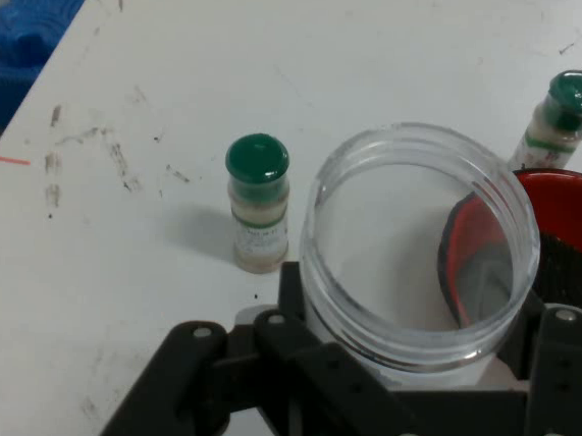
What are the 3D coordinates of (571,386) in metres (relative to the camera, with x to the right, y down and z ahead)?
(0.051, 0.031, 0.112)

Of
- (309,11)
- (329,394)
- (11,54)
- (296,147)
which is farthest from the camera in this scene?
(11,54)

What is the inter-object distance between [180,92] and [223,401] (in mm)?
418

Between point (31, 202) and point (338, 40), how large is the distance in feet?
0.982

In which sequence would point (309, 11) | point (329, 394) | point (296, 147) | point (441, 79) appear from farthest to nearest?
point (309, 11)
point (441, 79)
point (296, 147)
point (329, 394)

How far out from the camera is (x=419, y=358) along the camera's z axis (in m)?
0.154

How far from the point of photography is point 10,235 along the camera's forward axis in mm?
438

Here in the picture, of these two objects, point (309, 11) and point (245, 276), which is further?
point (309, 11)

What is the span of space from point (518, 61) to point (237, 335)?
1.611 ft

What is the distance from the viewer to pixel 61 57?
0.544 meters

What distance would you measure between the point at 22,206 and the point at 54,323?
0.102 meters

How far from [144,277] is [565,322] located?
1.052 ft

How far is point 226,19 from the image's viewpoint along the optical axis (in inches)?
22.76

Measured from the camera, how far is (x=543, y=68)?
551 mm

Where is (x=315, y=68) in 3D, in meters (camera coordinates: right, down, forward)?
(0.022, -0.132, 0.543)

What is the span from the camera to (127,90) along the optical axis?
52.3cm

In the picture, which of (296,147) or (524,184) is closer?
(524,184)

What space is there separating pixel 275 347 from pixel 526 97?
0.466 meters

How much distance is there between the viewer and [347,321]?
0.156 meters

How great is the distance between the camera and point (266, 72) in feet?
1.767

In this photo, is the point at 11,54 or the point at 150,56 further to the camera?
the point at 11,54

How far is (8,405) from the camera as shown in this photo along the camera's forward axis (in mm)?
370

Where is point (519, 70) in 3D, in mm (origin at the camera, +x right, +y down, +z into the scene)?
(202, -131, 549)
